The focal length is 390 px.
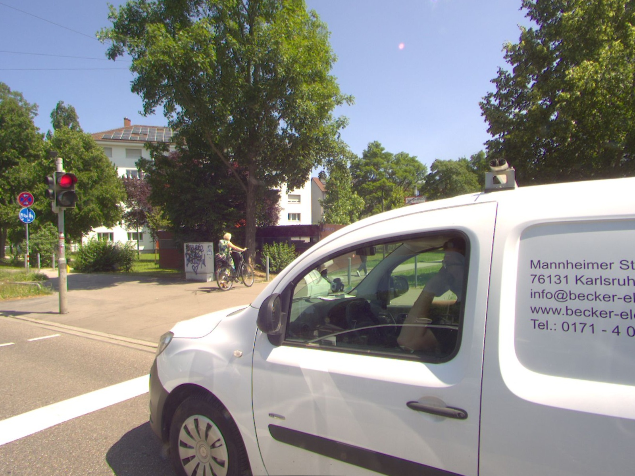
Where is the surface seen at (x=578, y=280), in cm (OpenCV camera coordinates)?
(94, 15, 147)

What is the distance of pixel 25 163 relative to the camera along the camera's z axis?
31966mm

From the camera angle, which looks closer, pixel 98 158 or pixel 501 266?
pixel 501 266

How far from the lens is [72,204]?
8324mm

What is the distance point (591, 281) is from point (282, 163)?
14.6 meters

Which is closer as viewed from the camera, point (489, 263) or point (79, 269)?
point (489, 263)

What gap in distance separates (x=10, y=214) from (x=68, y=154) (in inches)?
258

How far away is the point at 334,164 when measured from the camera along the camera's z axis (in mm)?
18935

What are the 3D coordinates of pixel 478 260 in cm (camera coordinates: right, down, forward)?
(63, 8, 159)

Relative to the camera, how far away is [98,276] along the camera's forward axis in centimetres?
1623

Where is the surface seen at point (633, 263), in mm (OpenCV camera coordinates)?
(1076, 83, 1398)

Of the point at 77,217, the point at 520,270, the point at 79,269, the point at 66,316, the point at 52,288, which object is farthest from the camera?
the point at 77,217

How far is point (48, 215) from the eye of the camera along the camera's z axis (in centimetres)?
2714

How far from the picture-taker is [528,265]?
156 centimetres

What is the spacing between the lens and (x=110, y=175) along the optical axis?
3019 cm

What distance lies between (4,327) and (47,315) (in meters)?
1.14

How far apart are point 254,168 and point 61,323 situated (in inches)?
397

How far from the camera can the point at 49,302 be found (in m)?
9.67

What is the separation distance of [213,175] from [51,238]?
50.4 feet

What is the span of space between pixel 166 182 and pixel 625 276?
51.8ft

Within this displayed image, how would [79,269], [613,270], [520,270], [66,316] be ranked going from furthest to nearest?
[79,269] > [66,316] > [520,270] > [613,270]

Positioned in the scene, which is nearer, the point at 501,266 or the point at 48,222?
the point at 501,266

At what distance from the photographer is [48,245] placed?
968 inches
